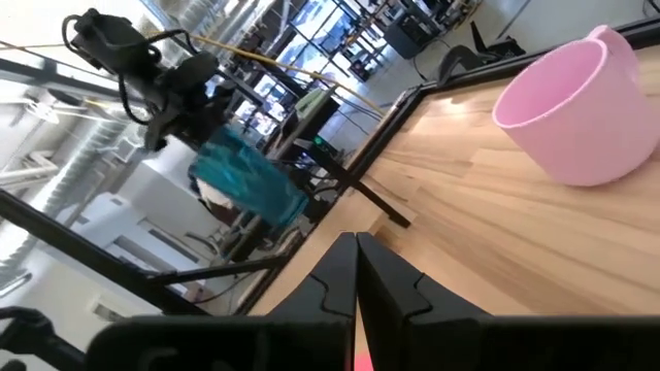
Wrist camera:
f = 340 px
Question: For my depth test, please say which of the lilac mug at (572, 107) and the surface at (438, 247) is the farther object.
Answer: That's the surface at (438, 247).

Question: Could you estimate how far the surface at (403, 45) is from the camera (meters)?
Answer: The surface at (403, 45) sits about 4.644 m away.

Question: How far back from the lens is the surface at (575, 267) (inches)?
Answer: 9.7 in or so.

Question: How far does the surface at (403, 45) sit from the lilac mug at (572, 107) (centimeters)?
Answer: Around 490.4 cm.

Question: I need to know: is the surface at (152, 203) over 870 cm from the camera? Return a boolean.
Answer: false

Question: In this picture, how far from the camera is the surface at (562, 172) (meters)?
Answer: Close to 0.277 m.

